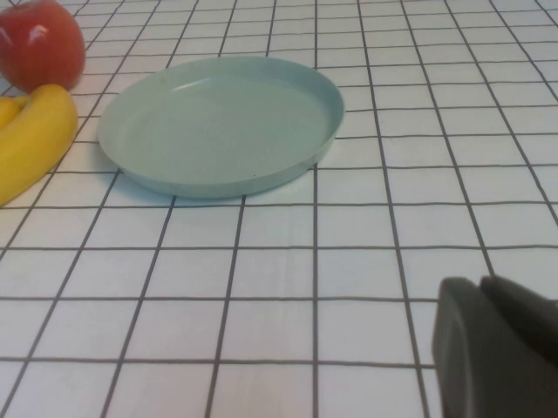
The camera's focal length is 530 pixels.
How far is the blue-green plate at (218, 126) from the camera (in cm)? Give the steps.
Real size ~ 17.9 cm
Edge pixels: (98, 127), (337, 127)
Size in pixels = 337 - 98 = 239 px
Depth = focal length * real size / size in pixels = 530 * 17.9 / 239 = 39.7 cm
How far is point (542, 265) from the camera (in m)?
0.296
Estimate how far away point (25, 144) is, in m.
0.361
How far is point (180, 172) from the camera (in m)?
0.376
